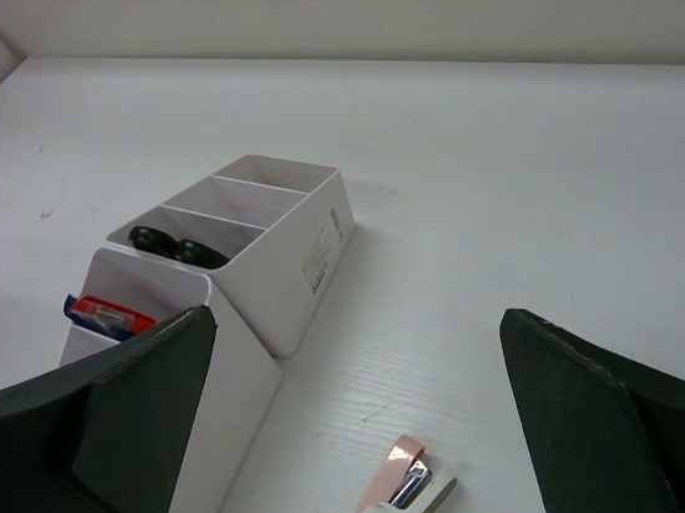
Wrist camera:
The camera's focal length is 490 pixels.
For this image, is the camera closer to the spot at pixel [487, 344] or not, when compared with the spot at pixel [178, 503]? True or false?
false
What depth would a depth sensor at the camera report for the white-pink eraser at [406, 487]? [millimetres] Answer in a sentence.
The distance from the camera to the white-pink eraser at [406, 487] is 291 mm.
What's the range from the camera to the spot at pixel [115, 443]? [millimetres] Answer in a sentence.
From the lens, the spot at pixel [115, 443] is about 94 mm away.
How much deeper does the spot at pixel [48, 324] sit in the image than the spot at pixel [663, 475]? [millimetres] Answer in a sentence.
Behind the spot at pixel [663, 475], at a greater camera distance, sits the spot at pixel [48, 324], by 391 mm.
